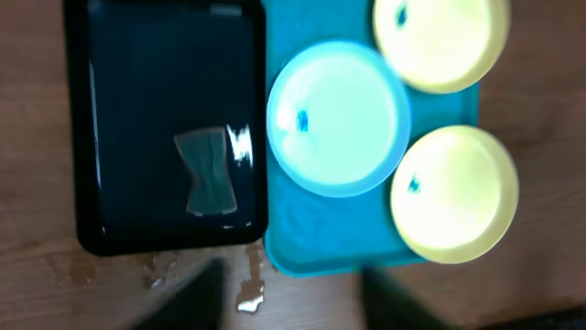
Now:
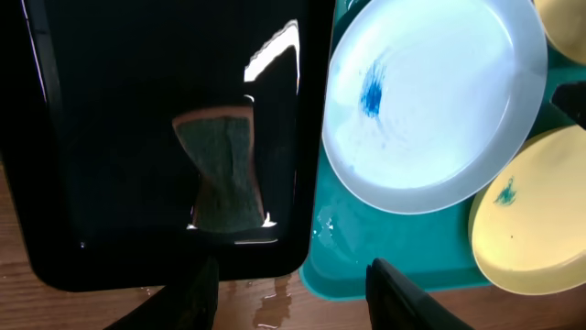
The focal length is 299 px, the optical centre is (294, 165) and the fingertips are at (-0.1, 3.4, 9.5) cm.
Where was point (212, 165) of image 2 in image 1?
[199, 164]
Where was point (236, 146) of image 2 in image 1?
[215, 151]
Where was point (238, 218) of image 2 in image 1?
[218, 202]
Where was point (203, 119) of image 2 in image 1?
[194, 135]
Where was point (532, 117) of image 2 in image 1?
[408, 127]
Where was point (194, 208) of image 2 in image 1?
[188, 196]
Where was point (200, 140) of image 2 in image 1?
[191, 148]
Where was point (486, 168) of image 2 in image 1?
[390, 163]
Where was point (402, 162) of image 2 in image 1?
[331, 163]
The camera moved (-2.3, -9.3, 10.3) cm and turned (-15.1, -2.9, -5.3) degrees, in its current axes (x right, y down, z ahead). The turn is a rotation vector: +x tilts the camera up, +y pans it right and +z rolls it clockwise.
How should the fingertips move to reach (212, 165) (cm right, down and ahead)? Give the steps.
In image 1: (199, 164)
Lens distortion: small
Corrected for the turn = (199, 164) rotated by (15.1, 2.9, 5.3) degrees = (216, 75)
Shift in y = 75 - 165 = -90 px
Pixels from centre = 75 - 165 = -90 px
Depth = (focal length * move down - pixels from centre * move ahead) / shift = (299 * (-9.3) - (-90) * 10.3) / (-90) = (-2780.7 - (-927)) / (-90) = -1853.7 / (-90) = 20.6 cm
Right of the camera = (x - centre x) * depth / focal length = (212 - 294) * 20.6 / 299 = -5.6 cm
Down from the camera = (y - centre y) * depth / focal length = (165 - 165) * 20.6 / 299 = 0.0 cm
From the fingertips = (right, down, depth) - fingertips = (-5.6, 0.0, 20.6) - (-0.1, 3.4, 9.5) = (-5.5, -3.4, 11.1) cm
Is that point where the fingertips would close? no
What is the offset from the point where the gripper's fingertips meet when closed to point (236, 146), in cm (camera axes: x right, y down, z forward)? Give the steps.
In image 1: (215, 151)
Lens distortion: small
Corrected for the turn = (215, 151) rotated by (15.1, 2.9, 5.3) degrees = (233, 63)
Shift in y = 63 - 146 = -83 px
Pixels from centre = 63 - 165 = -102 px
Depth = (focal length * move down - pixels from centre * move ahead) / shift = (299 * (-9.3) - (-102) * 10.3) / (-83) = (-2780.7 - (-1050.6)) / (-83) = -1730.1 / (-83) = 20.8 cm
Right of the camera = (x - centre x) * depth / focal length = (236 - 294) * 20.8 / 299 = -4.0 cm
Down from the camera = (y - centre y) * depth / focal length = (146 - 165) * 20.8 / 299 = -1.3 cm
From the fingertips = (right, down, depth) - fingertips = (-4.0, -1.3, 20.8) - (-0.1, 3.4, 9.5) = (-3.9, -4.7, 11.3) cm
Is that point where the fingertips would close? no
